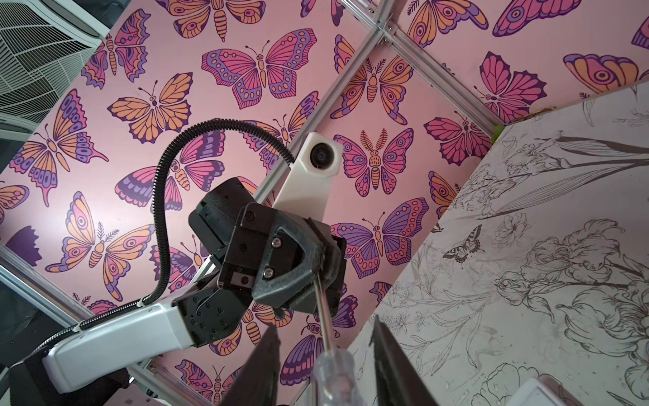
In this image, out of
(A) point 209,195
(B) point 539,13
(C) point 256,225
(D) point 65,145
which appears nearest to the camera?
(C) point 256,225

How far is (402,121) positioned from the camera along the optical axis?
0.644 meters

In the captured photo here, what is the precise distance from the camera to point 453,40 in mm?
535

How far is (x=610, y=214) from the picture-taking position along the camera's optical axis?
277mm

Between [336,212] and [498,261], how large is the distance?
1.200 ft

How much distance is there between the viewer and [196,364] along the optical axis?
0.645 metres

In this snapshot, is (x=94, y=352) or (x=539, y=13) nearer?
(x=94, y=352)

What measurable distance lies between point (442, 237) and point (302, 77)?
1.640ft

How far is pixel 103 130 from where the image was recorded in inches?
24.20

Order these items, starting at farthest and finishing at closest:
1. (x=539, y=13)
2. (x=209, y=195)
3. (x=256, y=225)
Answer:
(x=539, y=13) → (x=209, y=195) → (x=256, y=225)

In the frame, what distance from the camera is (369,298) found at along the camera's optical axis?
2.164 feet

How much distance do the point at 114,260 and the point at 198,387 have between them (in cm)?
38.0

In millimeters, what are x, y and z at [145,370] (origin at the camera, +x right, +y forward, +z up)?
(-447, 612, -392)

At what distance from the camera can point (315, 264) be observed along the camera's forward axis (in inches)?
5.11

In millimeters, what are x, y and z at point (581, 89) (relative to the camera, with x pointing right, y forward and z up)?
(469, 438, 194)

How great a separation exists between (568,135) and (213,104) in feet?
2.422

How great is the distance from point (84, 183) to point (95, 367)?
535 mm

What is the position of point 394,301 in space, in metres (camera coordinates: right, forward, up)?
(0.155, 0.539, -0.203)

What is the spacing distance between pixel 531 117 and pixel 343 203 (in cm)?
46.8

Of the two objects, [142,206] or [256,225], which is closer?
[256,225]

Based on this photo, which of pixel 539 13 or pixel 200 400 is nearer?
pixel 539 13

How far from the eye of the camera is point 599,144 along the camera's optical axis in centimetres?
34.1

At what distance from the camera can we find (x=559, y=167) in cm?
37.5
